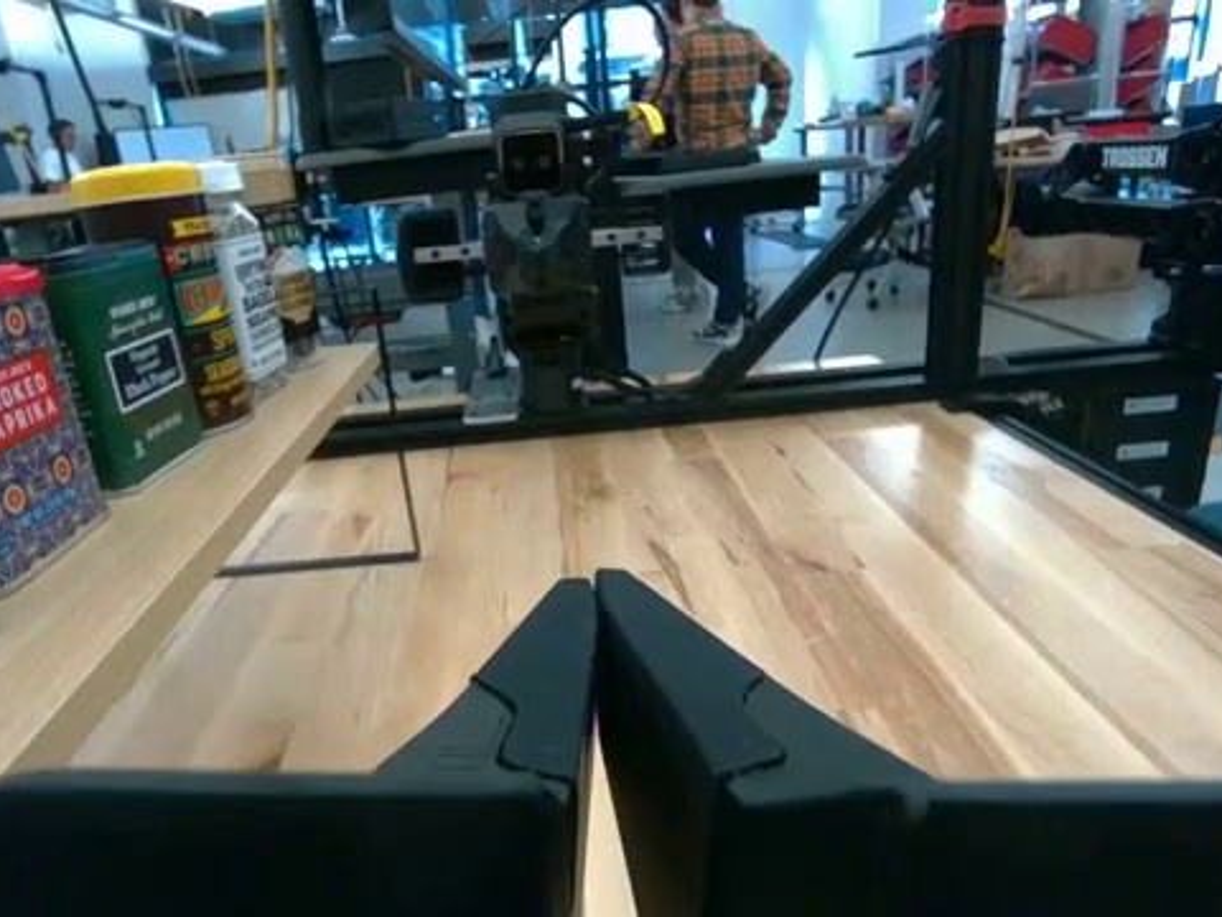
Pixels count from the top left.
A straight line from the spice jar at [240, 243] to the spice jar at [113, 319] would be 11 cm long.
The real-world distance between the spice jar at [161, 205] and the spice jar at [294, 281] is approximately 14 cm.
